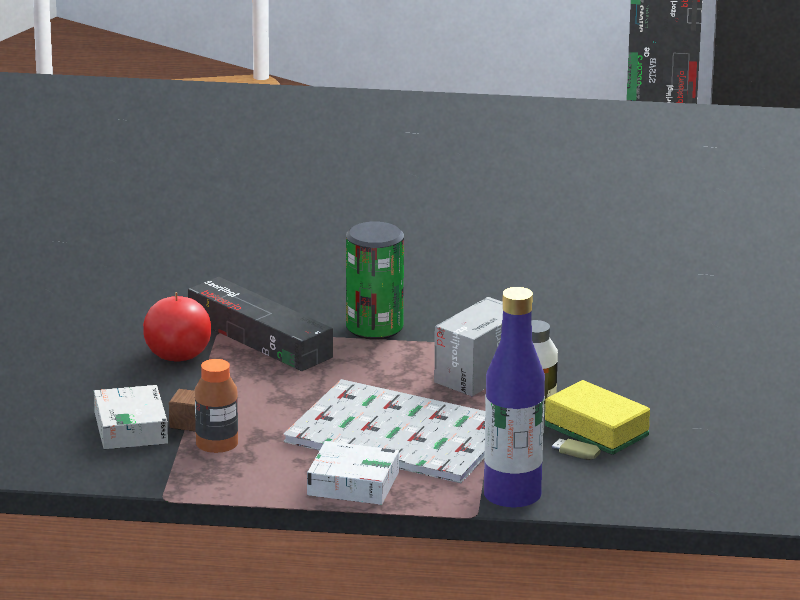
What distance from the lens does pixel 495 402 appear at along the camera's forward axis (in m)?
3.181

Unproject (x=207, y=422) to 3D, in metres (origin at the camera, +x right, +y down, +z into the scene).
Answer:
(-0.204, 0.130, 3.310)

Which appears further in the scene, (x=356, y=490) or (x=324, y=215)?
(x=324, y=215)

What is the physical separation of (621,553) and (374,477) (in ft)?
5.775

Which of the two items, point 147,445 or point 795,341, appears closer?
point 147,445

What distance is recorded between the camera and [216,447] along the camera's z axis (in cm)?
332.1

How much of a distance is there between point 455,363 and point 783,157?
2.612 ft

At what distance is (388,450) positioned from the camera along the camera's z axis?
3.273 m

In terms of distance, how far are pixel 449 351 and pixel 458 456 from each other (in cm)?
17.9

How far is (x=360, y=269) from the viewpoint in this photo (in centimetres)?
353.1

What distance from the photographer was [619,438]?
10.911 ft

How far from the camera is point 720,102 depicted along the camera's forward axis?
18.151 ft

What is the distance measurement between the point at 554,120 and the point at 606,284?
20.02 inches

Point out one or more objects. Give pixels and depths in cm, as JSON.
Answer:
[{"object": "box", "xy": [264, 324], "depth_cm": 351.7}]

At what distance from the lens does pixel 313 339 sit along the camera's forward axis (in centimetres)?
349.2

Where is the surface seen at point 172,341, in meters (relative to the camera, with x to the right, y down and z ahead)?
(-0.254, 0.046, 3.478)

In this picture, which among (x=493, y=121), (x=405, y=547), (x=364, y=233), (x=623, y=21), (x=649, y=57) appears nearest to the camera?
(x=364, y=233)

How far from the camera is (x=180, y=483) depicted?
326.3 centimetres
